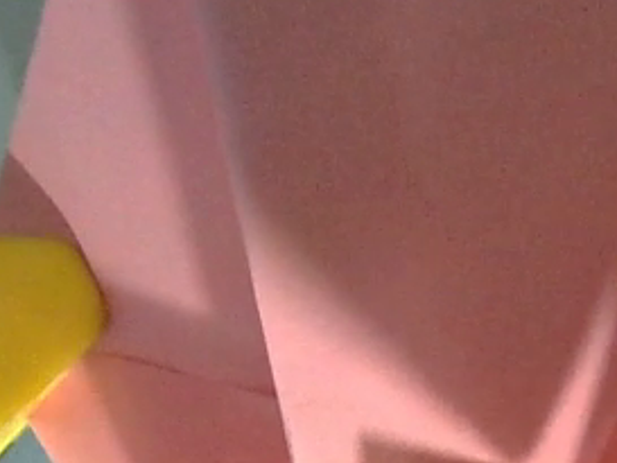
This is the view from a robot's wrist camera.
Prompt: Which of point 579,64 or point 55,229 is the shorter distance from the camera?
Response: Looks like point 579,64.

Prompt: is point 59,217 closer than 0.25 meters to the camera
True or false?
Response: True.

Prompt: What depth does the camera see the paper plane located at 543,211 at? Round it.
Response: Roughly 0.11 meters from the viewpoint.

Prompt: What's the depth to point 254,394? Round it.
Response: Close to 0.13 meters.

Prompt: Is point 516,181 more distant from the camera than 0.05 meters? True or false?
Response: True.

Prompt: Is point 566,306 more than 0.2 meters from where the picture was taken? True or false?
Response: False.

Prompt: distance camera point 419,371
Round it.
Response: Around 0.11 meters.

